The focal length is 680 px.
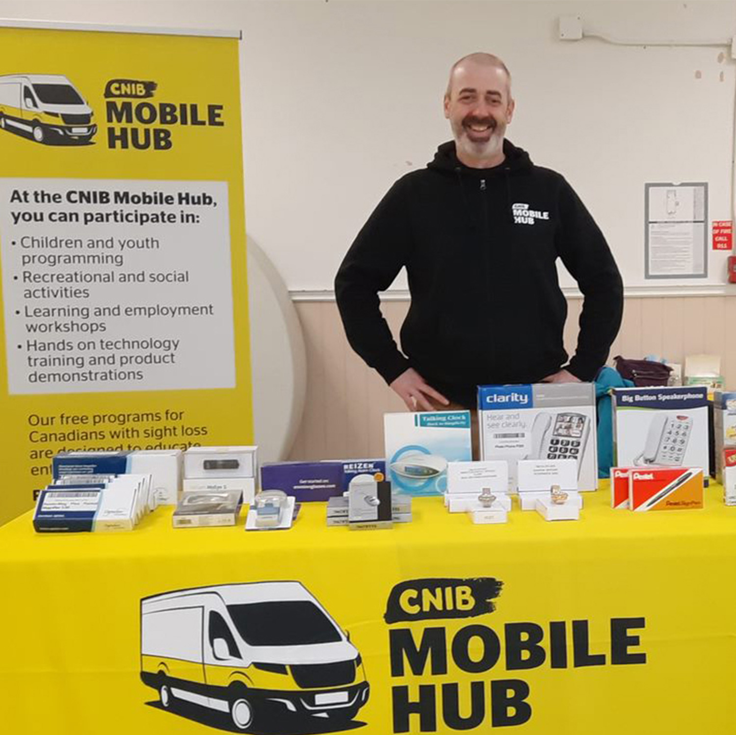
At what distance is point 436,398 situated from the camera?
196 cm

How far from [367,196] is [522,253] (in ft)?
4.52

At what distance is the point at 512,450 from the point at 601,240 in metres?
0.94

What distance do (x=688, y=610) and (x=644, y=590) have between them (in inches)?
3.3

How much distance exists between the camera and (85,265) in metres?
2.04

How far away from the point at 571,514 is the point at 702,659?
1.03 feet

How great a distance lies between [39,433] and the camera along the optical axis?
6.78ft

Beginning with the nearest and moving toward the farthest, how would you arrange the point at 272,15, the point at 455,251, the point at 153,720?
the point at 153,720 → the point at 455,251 → the point at 272,15

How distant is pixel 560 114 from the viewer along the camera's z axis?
314cm

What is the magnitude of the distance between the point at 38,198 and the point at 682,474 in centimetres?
186

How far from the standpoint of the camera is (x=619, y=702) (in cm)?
116

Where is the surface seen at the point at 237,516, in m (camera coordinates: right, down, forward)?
(-0.25, 0.29, 1.31)

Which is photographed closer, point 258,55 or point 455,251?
point 455,251

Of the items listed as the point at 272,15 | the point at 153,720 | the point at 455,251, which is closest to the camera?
the point at 153,720

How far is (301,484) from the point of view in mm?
1417

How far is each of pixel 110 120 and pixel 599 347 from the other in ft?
5.28

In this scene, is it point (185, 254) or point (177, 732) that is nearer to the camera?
point (177, 732)

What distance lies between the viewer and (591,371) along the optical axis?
80.1 inches

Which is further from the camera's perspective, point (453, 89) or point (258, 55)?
point (258, 55)

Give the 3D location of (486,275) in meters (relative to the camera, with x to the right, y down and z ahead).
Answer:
(0.33, -0.26, 1.90)

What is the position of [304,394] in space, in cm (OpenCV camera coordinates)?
(-29, 12, 309)

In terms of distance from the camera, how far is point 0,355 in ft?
6.69

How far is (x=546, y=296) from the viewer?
1.93 metres
